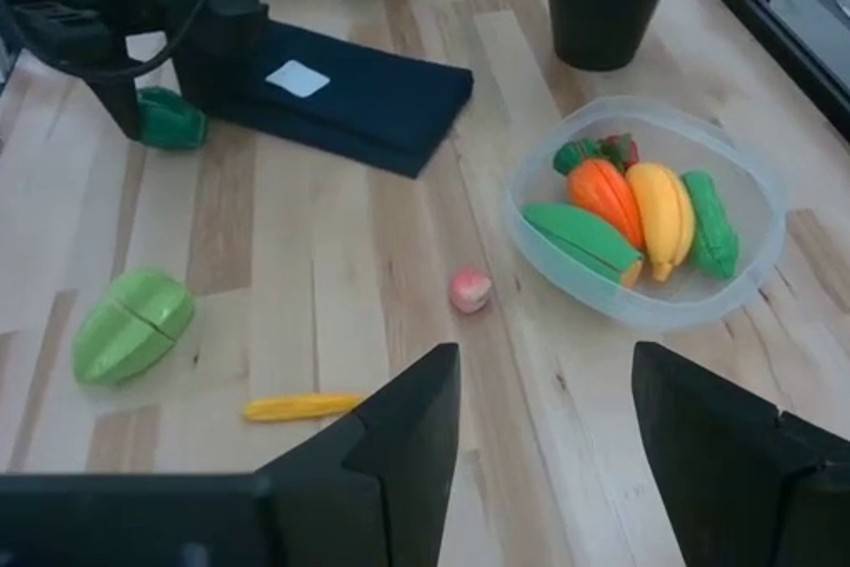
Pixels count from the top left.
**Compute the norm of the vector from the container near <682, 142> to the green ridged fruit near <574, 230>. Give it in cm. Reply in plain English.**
Just about 13.5 centimeters.

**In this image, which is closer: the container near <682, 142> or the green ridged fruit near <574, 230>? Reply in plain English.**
The green ridged fruit, by the look of it.

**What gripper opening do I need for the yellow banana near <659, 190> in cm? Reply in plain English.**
Roughly 3.5 centimeters.

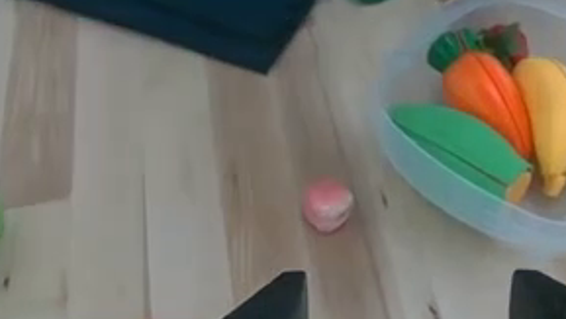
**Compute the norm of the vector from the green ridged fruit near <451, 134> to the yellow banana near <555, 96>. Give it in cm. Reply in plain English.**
Just about 7.2 centimeters.

